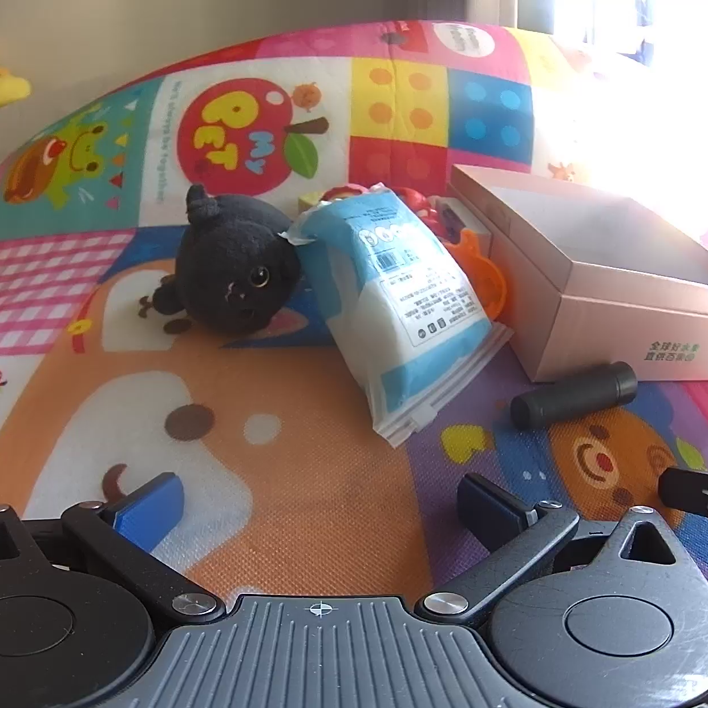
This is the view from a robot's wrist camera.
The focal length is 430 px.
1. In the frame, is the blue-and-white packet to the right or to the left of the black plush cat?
Right.
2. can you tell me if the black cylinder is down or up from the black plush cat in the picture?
Down.
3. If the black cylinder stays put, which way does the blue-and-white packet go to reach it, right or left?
Right.
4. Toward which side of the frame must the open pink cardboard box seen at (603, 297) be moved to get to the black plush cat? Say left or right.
Left.
